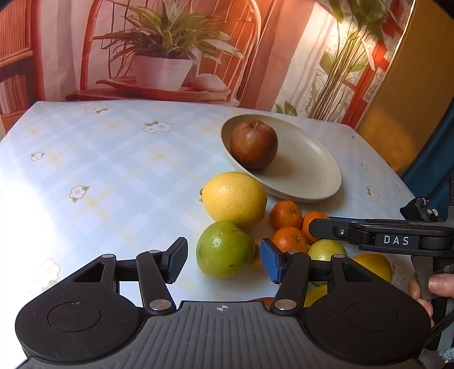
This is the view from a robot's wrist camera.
### After spinning the image a half circle, would the cream plate at <312, 187> lie right or left of centre?
A) right
B) left
B

### Were the two exactly the same model, which would appear tinier in this gripper's view, the red-brown apple or the green fruit at <224, 250>?
A) the red-brown apple
B) the green fruit
A

### Suppose scene points in front of the lens get negative z values. Which object's z is the minimum of the two, the red-brown apple or the green fruit at <224, 250>?
A) the red-brown apple
B) the green fruit
A

### If the robot collected items in top-down order as shown in the photo, which of the green fruit at <224, 250> or the red-brown apple would be collected later?
A) the red-brown apple
B) the green fruit
B

